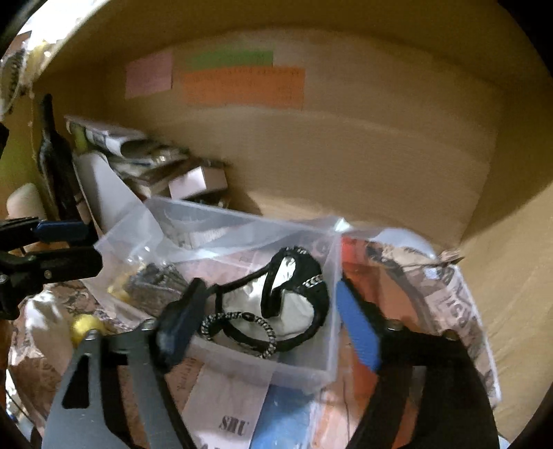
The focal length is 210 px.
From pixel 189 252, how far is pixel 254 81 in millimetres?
266

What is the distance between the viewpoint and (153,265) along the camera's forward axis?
0.193m

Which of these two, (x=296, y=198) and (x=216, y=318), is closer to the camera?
(x=216, y=318)

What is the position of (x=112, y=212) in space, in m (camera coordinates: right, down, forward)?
(-0.247, -0.026, 0.263)

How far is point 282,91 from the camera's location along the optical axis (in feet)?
0.831

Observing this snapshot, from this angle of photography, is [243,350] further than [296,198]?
No

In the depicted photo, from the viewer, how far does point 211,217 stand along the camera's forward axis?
26.8 centimetres

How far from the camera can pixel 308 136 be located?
28.0 cm

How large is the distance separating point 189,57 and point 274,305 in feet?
1.266

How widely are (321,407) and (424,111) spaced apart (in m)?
0.362

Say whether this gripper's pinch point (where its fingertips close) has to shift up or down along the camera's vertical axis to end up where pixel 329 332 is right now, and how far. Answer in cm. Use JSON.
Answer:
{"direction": "down", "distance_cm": 3.9}

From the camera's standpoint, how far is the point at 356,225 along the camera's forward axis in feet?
1.078

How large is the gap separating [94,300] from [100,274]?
5.6 cm

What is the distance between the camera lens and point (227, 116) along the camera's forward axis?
29.7 centimetres

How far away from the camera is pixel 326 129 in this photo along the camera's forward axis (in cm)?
26.6

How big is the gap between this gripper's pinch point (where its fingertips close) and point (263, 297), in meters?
0.078

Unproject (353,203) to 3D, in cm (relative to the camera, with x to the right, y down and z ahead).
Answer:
(12.7, -3.9, 31.2)

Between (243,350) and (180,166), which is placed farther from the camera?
(180,166)

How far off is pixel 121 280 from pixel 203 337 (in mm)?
116

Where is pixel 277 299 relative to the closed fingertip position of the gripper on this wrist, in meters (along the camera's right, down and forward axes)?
(0.004, 0.028, 0.059)

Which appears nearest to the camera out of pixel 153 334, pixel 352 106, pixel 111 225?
pixel 153 334

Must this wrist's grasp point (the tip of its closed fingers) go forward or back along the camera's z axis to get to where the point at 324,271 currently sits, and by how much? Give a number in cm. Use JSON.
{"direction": "forward", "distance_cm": 7.3}

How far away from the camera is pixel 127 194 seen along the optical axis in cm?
27.0

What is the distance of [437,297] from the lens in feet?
0.790

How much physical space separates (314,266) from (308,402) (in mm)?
129

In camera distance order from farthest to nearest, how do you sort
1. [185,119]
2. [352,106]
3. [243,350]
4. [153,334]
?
[185,119], [352,106], [243,350], [153,334]

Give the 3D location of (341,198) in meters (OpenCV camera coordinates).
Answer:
(0.108, -0.047, 0.315)
